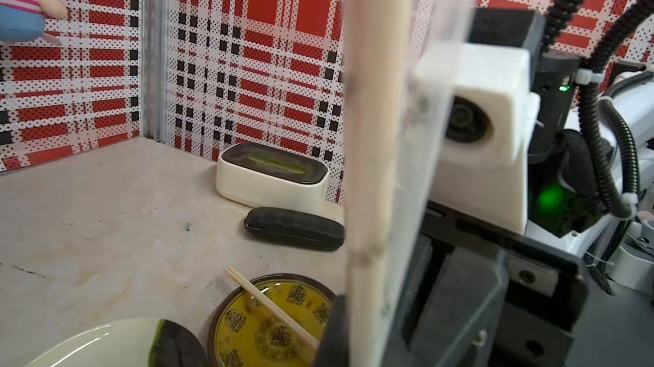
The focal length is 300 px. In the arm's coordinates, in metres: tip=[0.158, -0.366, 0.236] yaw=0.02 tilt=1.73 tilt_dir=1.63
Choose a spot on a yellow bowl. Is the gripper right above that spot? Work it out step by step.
Yellow bowl: at (247, 344)
Spot straight below the gripper: (358, 310)
Offset right in the picture ≈ -0.065 m
Offset up in the picture ≈ 0.165 m (measured in the arm's xy plane; from this camera angle, the point appears below the landing spot)
Picture right, in the arm's axes = (cos(yaw), sin(yaw)) = (cos(0.02), sin(0.02)) = (1.000, 0.020)
Picture up, in the arm's axes = (-sin(yaw), cos(yaw)) = (-0.020, 1.000)
Move = offset right × picture right + offset up × picture up = -0.065 × (1.000, 0.020) + 0.165 × (-0.020, 1.000) = (-0.068, 0.164) m
Target = tip + move = (0.158, -0.366) + (-0.068, 0.164) = (0.090, -0.202) m
Distance to move = √((-0.068)² + 0.164²) = 0.178 m
Lined up (within 0.02 m)? 0.178 ≥ 0.02, so no
